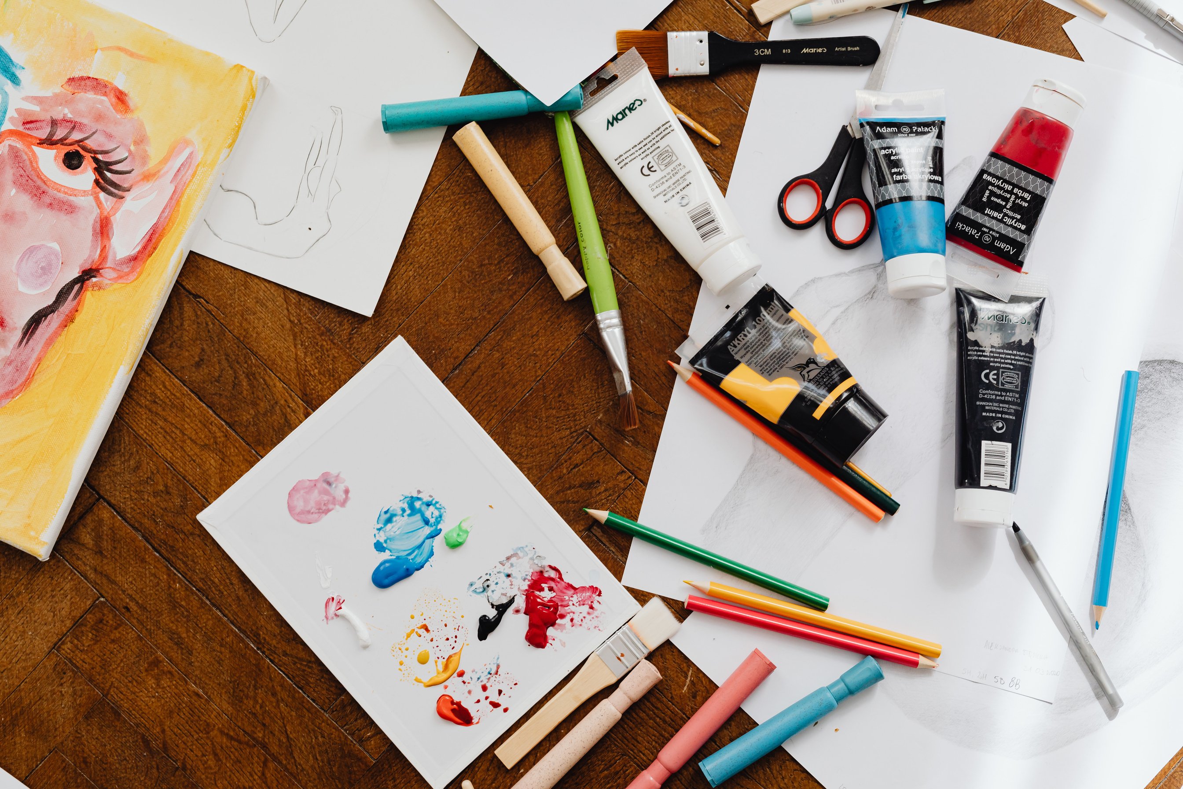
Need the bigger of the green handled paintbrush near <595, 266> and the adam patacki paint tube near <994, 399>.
The green handled paintbrush.
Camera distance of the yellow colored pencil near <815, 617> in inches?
Approximately 21.3 inches.
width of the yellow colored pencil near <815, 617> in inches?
Approximately 0.3 inches.
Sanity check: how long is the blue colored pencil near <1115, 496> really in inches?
Approximately 6.8 inches.
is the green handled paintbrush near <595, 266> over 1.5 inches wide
No.
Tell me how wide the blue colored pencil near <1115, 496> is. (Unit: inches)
Approximately 0.4 inches.
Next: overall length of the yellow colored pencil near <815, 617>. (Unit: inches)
Approximately 6.9 inches.
